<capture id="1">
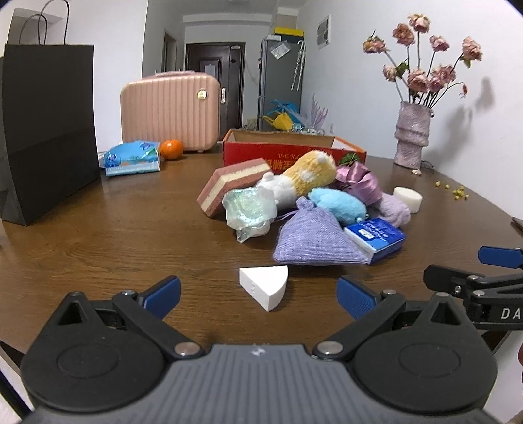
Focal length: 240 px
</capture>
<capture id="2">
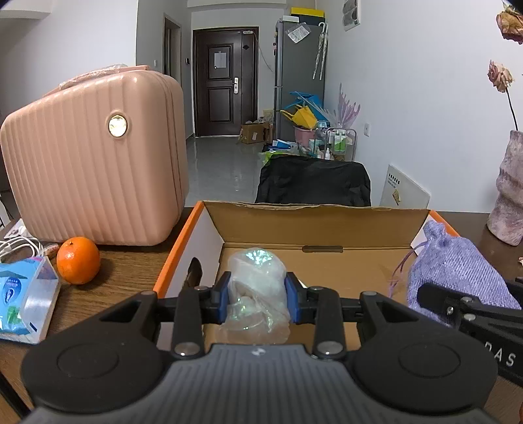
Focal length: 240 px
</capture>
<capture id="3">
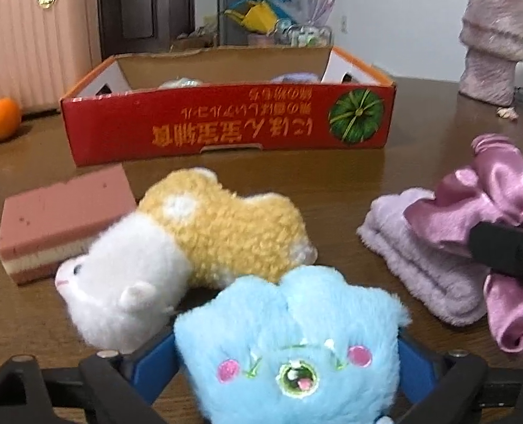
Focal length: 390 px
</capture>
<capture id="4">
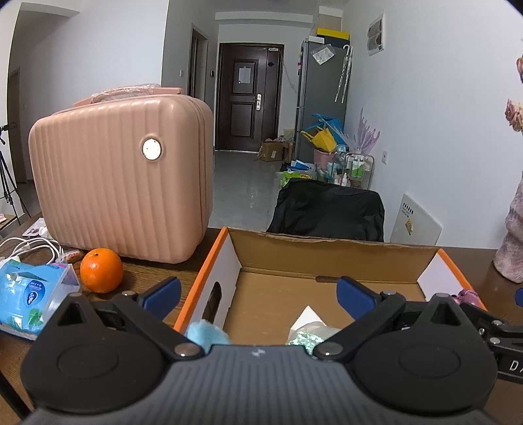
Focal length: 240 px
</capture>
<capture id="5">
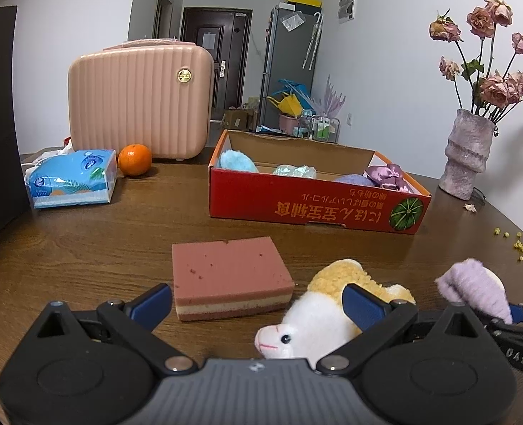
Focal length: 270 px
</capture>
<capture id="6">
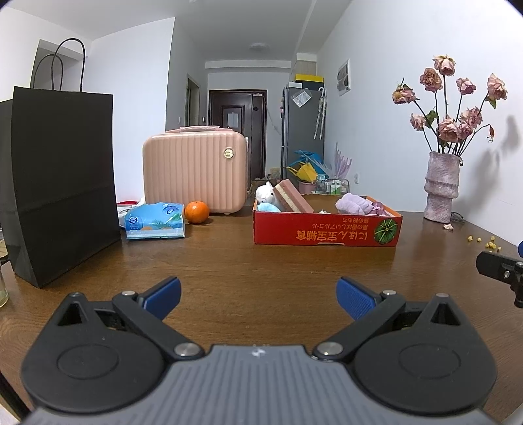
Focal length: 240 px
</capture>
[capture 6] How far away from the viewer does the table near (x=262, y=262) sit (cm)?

43.2 cm, roughly.

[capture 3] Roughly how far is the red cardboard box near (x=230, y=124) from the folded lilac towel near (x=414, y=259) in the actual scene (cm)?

approx 22.4 cm

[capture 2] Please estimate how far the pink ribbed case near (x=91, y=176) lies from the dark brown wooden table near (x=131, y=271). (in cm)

~13.2 cm

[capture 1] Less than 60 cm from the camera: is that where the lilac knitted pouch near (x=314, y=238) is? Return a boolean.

true

